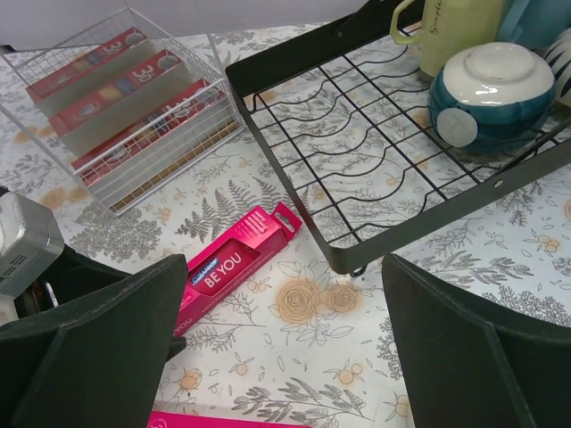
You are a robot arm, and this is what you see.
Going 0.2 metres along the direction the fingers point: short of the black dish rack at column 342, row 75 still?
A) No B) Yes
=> B
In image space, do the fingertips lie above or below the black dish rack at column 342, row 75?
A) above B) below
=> B
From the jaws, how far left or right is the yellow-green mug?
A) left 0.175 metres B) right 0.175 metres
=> B
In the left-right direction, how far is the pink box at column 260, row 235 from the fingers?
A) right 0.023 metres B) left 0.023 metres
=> B
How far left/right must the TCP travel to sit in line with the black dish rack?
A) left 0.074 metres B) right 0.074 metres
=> B
